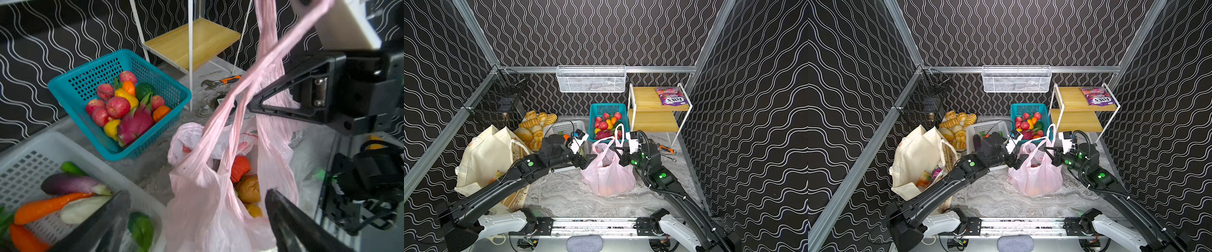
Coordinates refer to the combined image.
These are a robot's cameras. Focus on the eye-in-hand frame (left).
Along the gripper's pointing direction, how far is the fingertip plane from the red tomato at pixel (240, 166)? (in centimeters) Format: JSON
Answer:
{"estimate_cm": 18.1}
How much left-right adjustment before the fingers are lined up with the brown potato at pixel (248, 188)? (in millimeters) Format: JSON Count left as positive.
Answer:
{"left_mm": -108}
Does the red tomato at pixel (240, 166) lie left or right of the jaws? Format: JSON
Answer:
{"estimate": "right"}
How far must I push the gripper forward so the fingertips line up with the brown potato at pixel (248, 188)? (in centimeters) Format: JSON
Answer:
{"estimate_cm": 13.9}
